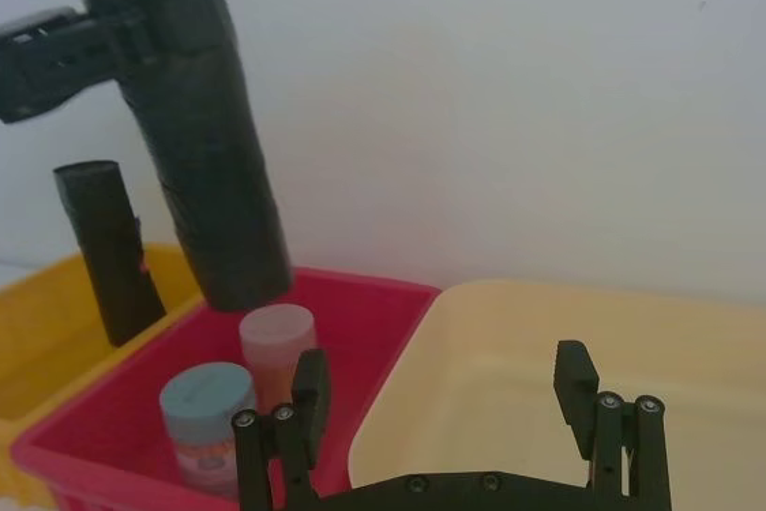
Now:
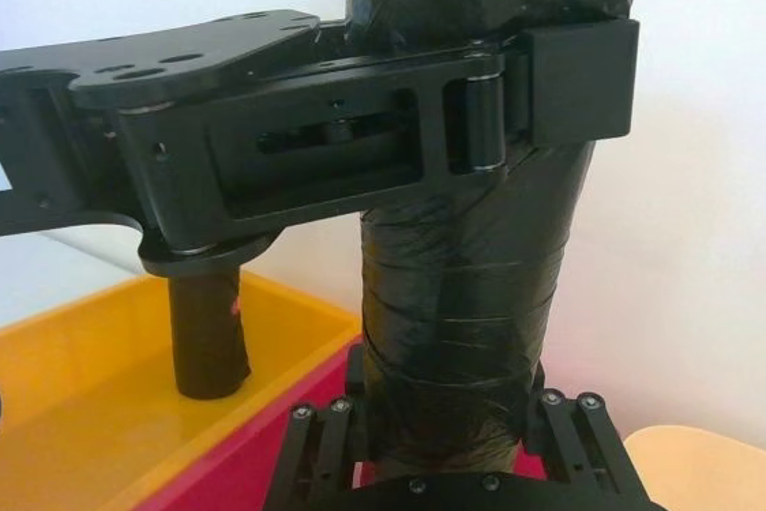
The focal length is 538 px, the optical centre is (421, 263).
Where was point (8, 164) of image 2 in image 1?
out of view
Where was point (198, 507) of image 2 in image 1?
[129, 392]
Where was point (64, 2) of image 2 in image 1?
out of view
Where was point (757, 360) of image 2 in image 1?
[532, 223]
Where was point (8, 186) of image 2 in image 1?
out of view
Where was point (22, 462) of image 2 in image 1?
out of view
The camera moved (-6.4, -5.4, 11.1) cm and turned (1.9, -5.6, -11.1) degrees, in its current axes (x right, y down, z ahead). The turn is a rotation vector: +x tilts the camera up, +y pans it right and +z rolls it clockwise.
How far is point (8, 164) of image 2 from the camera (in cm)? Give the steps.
Match in image 1: out of view, so can't triangulate
Depth ≈ 8.0 cm
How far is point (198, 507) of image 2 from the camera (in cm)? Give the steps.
Match in image 1: (129, 392)
Lens distortion: small
Without the rotation = (129, 392) rotated by (-1.9, 5.6, 11.1) degrees = (172, 353)
Disparity in y = 353 − 507 = -154 px
Pixels from centre = 353 − 263 = 90 px
Depth = (focal length × move down − pixels from centre × move ahead) / disparity = (538 × (-5.4) − 90 × 11.1) / (-154) = (-2905.2 − 999) / (-154) = -3904.2 / (-154) = 25.4 cm
